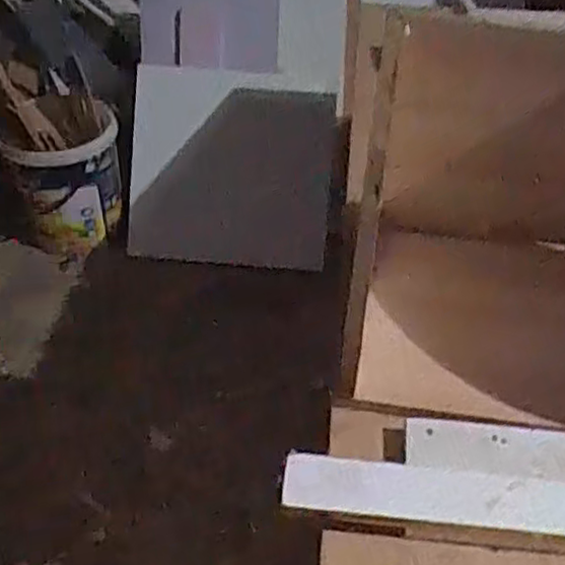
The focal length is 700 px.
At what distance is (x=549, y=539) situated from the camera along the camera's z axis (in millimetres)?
630

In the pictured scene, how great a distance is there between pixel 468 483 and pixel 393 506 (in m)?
0.08

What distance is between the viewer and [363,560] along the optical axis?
632mm

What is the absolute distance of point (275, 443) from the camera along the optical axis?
66.7 cm

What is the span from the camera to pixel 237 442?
2.168 feet

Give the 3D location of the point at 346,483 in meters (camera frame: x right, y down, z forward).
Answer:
(0.058, 0.182, 0.638)

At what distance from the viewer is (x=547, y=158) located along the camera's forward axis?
2.640 feet

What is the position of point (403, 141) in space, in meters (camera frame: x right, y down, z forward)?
(0.141, -0.165, 0.806)

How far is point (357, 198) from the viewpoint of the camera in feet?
2.11

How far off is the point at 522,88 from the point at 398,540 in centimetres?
50.1

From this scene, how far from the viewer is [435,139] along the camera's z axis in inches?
31.73

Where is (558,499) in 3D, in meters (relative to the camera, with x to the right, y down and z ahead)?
(0.250, 0.196, 0.627)

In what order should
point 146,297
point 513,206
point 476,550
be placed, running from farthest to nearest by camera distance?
point 513,206 → point 476,550 → point 146,297

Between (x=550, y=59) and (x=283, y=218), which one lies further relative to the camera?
(x=550, y=59)

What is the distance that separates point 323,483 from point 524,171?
440 mm

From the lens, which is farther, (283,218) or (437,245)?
(437,245)

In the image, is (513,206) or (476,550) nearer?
(476,550)

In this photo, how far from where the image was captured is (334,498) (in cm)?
63.1

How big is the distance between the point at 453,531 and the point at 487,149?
43.1cm

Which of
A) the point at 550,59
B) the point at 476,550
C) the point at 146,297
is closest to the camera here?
the point at 146,297

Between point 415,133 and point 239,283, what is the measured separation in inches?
12.68

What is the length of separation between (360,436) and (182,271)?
0.950 feet

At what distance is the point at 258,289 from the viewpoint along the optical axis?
0.62 metres
